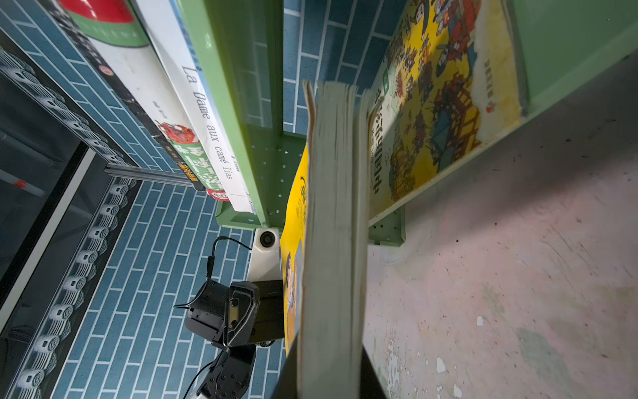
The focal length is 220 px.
Is the surface at (284, 87) more than 1000 mm from where the picture was taken? Answer: No
Let me know the depth of the surface at (245, 202). No need to be exact. Tell me briefly. Answer: Somewhere near 286 mm.
How much extra distance from the camera does the surface at (56, 82) have compared with the surface at (543, 16)? No need to be exact. Tell me briefly. Answer: 433 mm, approximately.
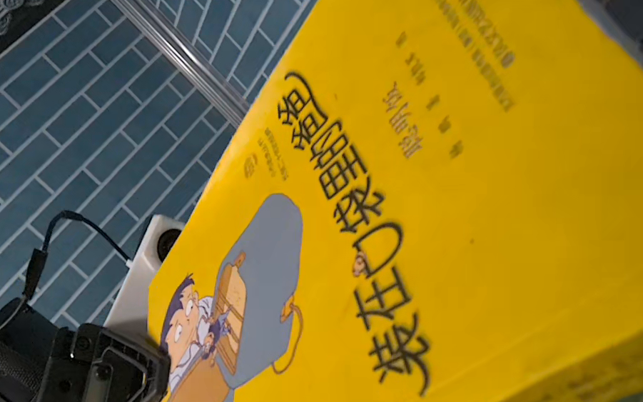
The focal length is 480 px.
Is the surface at (230, 382) more than 90 mm from where the picture was taken? Answer: Yes
Let me know the depth of the surface at (266, 16). No need to be exact. Tell me briefly. Answer: Somewhere near 766 mm.
How much extra distance from the camera does the surface at (95, 47) have compared with the surface at (377, 11)? No need to be exact. Tell me briefly. Answer: 690 mm, approximately.
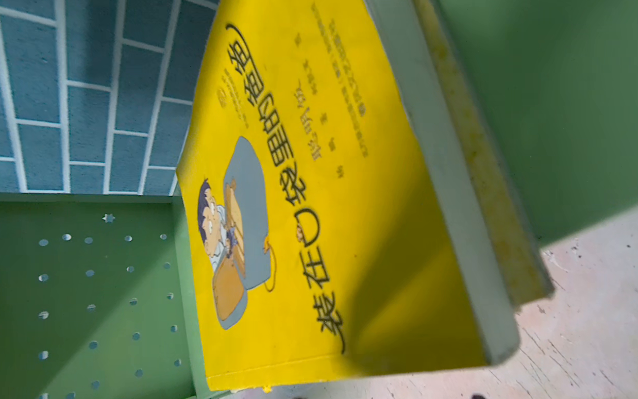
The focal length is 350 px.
Is the surface at (102, 389) more than 200 mm from where the picture was taken? Answer: Yes
Let me know the depth of the surface at (618, 344). No need to be exact. Tell me briefly. Answer: Somewhere near 150 mm.
How much extra distance from the camera does the surface at (99, 161) have compared with the surface at (313, 235)? No need to be exact. Tell me briefly. Answer: 396 mm, approximately.
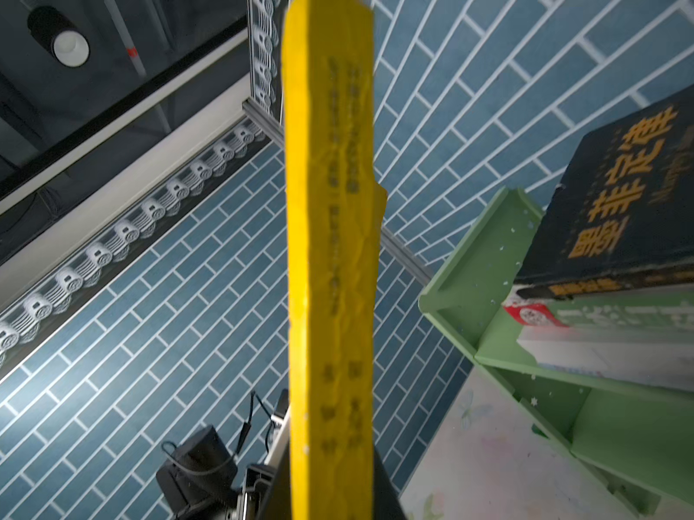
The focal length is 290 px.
Is the surface at (592, 398) more than 600 mm from where the picture was taken? Answer: No
Let me know the depth of the surface at (623, 125). No need to be exact. Tell me briefly. Answer: Somewhere near 239 mm.
How much extra distance from the camera does the surface at (110, 355) have compared with the surface at (629, 106)? No need to be exact. Tell me briefly. Answer: 244 mm, approximately.
